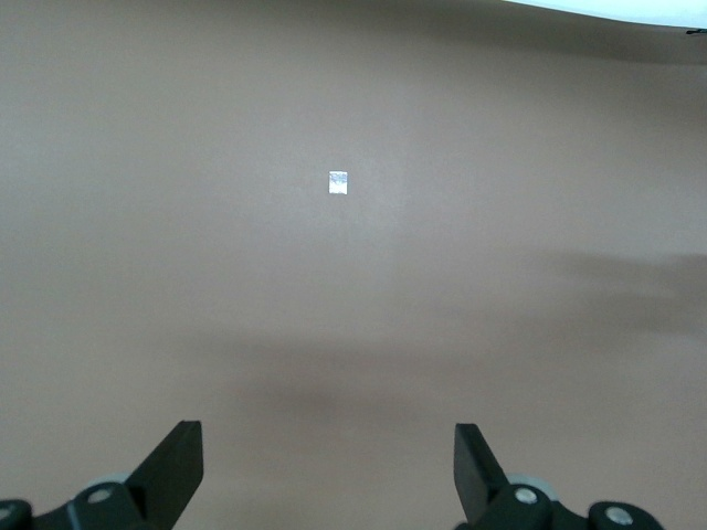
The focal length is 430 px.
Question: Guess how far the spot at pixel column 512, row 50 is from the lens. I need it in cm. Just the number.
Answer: 57.9

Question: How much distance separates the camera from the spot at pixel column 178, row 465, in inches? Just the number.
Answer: 5.1

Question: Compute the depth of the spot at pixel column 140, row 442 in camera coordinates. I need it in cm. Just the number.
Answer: 59.9

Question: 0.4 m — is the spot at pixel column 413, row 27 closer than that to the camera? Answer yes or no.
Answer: No.

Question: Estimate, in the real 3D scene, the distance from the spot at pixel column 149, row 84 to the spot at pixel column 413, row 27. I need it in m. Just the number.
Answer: 0.365

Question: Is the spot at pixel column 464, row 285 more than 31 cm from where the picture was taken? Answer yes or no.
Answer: Yes.

